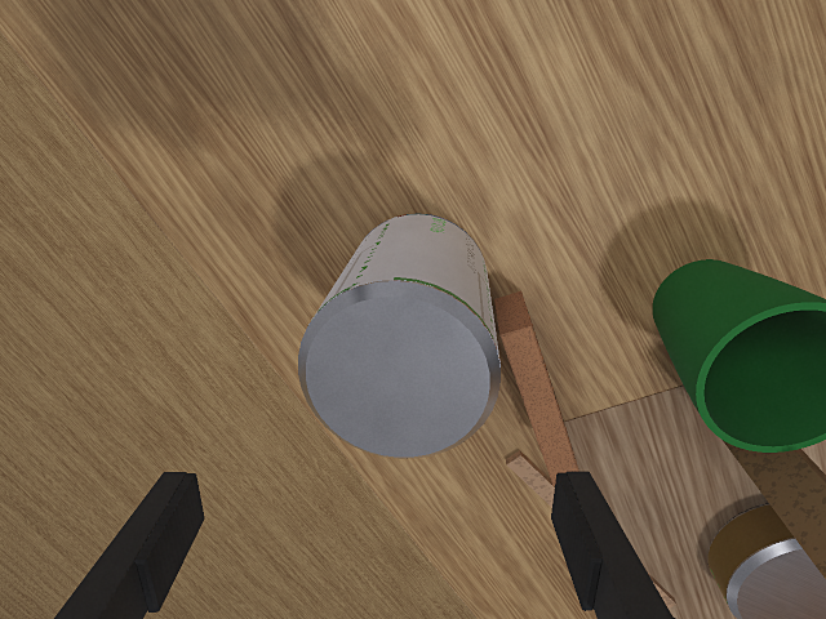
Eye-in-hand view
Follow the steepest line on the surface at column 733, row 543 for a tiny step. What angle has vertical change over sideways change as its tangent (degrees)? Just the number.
90
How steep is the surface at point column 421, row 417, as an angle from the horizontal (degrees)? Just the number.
0
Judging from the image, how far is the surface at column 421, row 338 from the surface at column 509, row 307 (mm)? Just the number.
103
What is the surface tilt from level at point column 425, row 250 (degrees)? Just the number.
90
